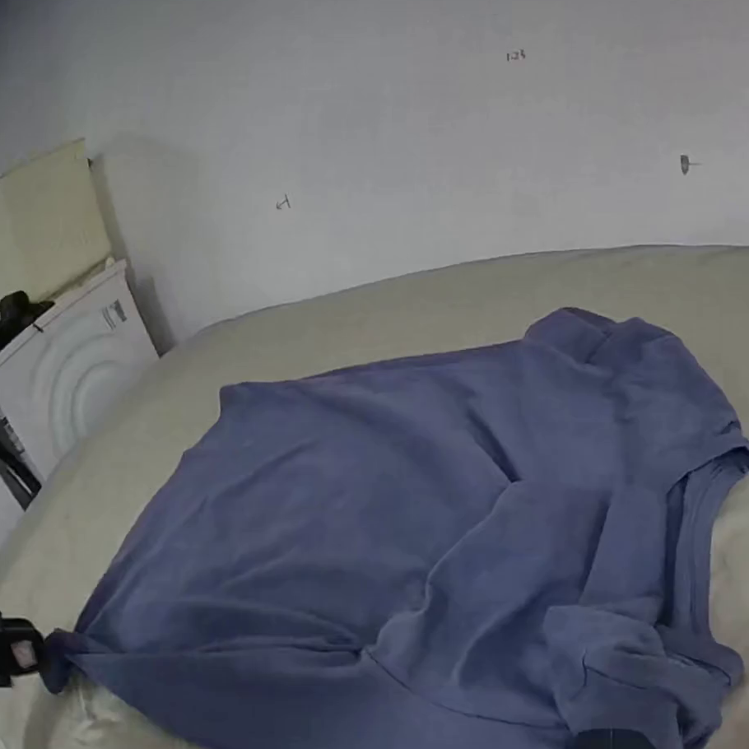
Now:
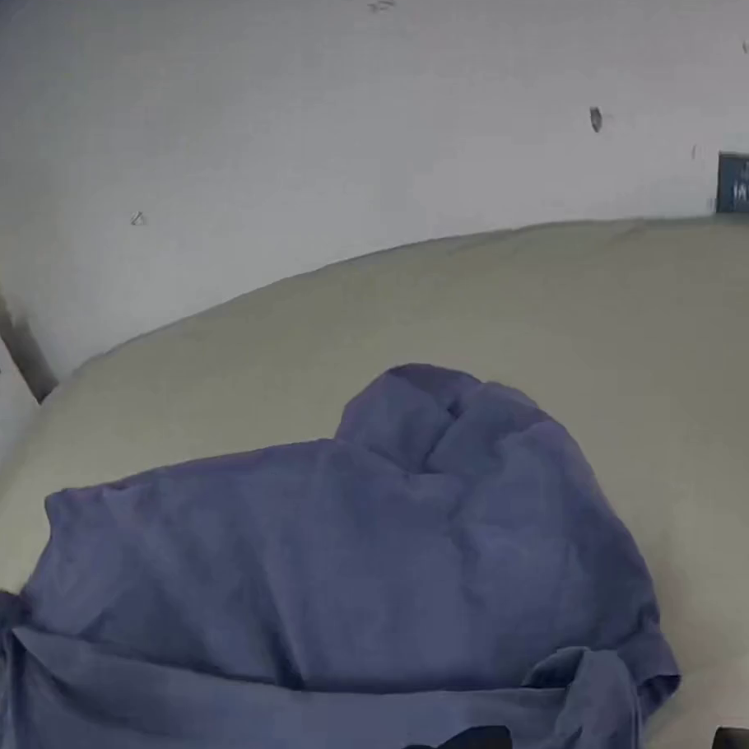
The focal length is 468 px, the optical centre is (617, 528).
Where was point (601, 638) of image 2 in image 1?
[703, 436]
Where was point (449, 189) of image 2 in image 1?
[564, 212]
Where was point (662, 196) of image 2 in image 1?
[737, 229]
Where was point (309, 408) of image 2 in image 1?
[478, 342]
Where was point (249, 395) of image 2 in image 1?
[418, 335]
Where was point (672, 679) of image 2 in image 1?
out of view
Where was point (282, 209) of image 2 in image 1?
[419, 214]
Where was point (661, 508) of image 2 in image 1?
[740, 396]
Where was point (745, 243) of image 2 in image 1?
out of view
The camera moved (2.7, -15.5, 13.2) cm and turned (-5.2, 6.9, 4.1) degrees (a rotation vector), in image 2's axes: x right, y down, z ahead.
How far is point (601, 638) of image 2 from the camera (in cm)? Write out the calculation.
In image 1: (703, 436)
Lens distortion: small
Without the rotation = (703, 436) rotated by (5.2, -6.9, -4.1) degrees = (639, 389)
Shift in y = 389 - 638 = -249 px
Pixels from centre = 389 - 528 = -139 px
Depth = (focal length * move down - pixels from centre * move ahead) / shift = (468 * (-15.5) - (-139) * 13.2) / (-249) = (-7254 - (-1834.8)) / (-249) = -5419.2 / (-249) = 21.8 cm
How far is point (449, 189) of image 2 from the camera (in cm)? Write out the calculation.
In image 1: (564, 212)
Lens distortion: too large to triangulate
Depth by eye ≈ 65.3 cm
